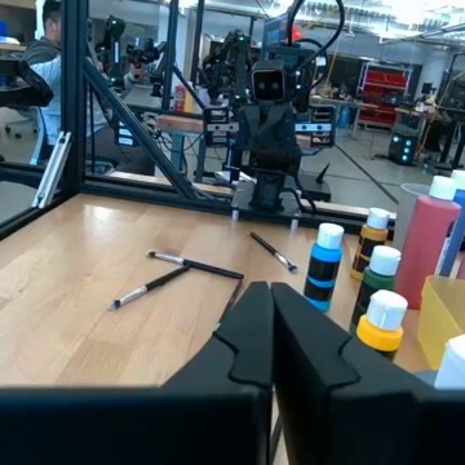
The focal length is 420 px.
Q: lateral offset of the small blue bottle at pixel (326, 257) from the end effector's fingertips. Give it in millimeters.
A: 91 mm right, more or less.
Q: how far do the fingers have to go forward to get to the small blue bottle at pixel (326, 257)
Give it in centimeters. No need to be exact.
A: About 33 cm, forward only.
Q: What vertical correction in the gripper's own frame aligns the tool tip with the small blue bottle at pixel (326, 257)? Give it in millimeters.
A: It's 135 mm down in the gripper's frame.
